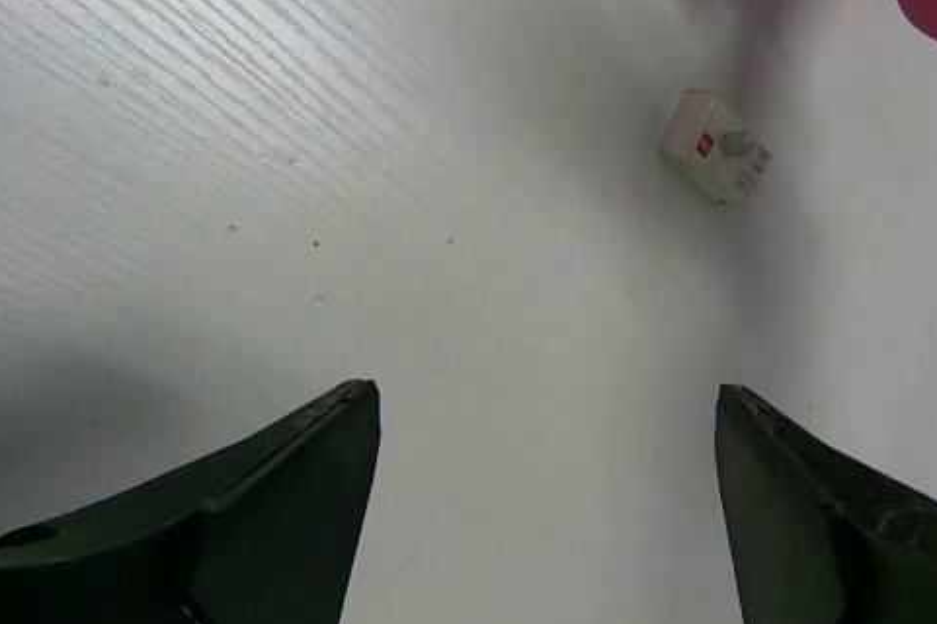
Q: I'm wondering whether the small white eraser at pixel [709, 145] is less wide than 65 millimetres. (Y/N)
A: Y
